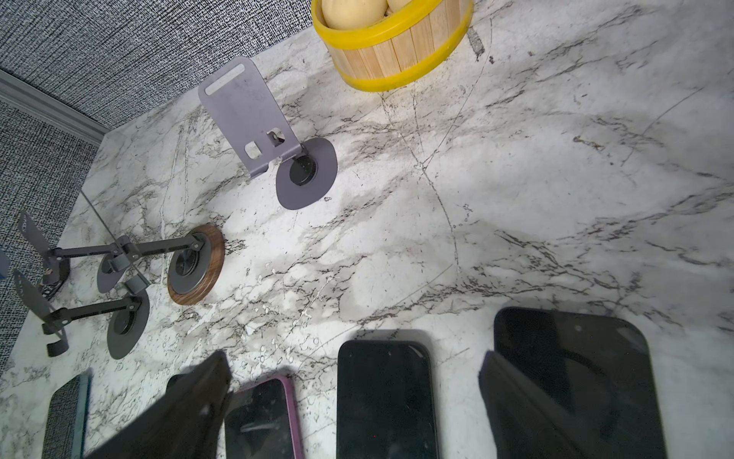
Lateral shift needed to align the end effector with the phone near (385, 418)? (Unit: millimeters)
19 mm right
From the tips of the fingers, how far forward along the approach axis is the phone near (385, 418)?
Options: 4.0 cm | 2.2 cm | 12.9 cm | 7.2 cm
4.0 cm
